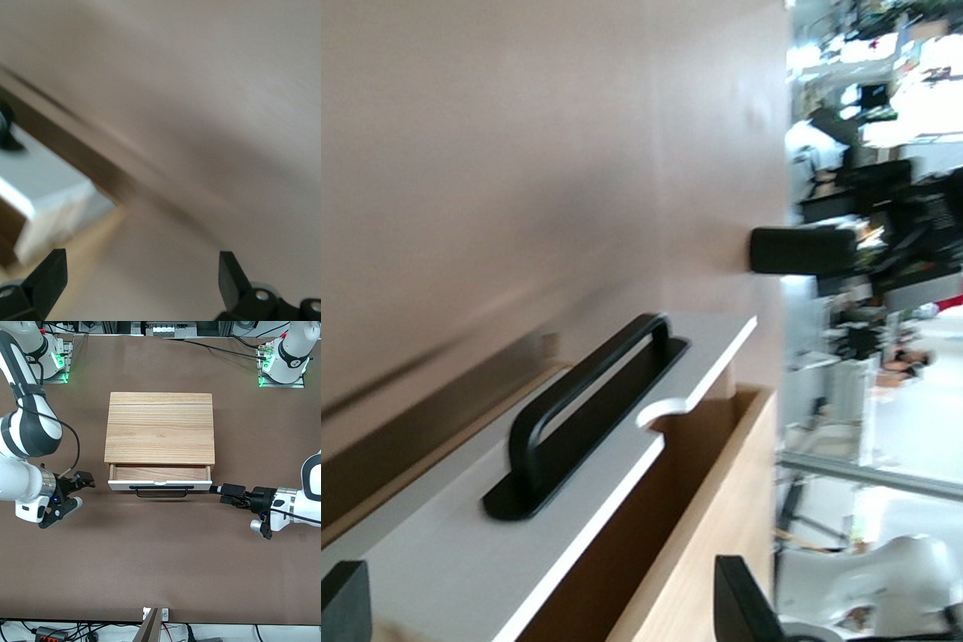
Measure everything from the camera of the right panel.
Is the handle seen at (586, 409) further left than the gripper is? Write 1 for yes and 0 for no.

0

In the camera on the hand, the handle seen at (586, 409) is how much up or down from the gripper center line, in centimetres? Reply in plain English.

Around 1.4 cm up, I think.

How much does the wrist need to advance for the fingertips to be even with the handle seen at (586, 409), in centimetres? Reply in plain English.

Roughly 16.3 cm.

